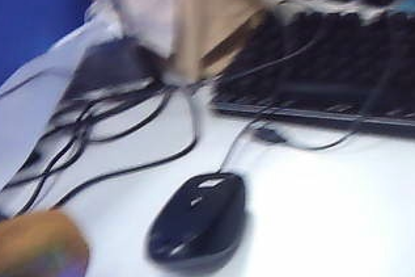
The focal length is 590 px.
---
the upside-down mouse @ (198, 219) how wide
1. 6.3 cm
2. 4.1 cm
1

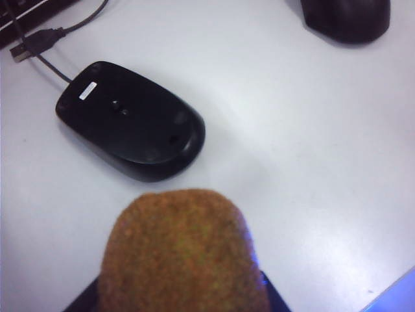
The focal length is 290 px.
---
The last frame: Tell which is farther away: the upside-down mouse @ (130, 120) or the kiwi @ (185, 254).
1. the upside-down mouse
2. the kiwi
1

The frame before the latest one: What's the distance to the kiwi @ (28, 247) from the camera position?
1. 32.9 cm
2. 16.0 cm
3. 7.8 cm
1

